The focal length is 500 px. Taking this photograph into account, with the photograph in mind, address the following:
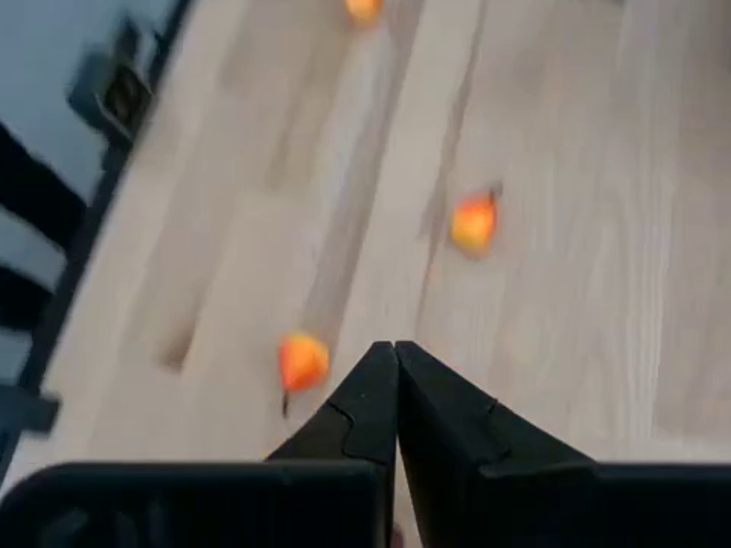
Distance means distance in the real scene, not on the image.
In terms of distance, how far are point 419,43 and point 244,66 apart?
13.3 centimetres

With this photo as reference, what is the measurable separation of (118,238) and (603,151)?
0.338 metres

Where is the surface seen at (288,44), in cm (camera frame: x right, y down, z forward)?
(-6.0, -17.6, 37.6)

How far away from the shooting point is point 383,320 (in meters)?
0.312

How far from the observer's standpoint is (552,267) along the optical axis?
1.030ft

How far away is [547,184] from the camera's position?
1.081 ft

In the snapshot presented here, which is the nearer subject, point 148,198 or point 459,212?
point 459,212

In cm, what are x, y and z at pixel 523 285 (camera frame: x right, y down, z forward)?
(9.8, 0.7, 31.2)

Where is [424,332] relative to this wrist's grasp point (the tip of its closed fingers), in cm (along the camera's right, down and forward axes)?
(3.1, 1.7, 19.8)

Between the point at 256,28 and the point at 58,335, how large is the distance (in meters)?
0.272

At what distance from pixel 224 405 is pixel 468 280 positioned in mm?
172

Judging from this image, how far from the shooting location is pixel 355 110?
355mm

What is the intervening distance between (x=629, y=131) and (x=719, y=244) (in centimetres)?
9.1

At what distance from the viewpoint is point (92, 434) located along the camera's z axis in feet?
0.993

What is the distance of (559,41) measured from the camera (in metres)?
0.358

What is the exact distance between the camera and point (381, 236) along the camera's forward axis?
32.7 centimetres

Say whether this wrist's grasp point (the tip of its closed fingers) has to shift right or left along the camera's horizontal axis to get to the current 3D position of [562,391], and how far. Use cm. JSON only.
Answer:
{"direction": "right", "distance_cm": 11.0}

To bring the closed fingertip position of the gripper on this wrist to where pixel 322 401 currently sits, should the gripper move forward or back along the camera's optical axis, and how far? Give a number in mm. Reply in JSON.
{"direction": "forward", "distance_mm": 190}

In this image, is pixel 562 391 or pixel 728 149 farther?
pixel 728 149

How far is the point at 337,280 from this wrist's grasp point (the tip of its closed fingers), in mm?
214

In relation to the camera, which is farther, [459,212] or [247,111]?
[247,111]

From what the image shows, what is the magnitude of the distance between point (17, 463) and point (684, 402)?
40.7 centimetres

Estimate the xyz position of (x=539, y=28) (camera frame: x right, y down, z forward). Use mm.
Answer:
(126, -179, 363)

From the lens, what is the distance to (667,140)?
1.087 feet

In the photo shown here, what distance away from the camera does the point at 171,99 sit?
370mm
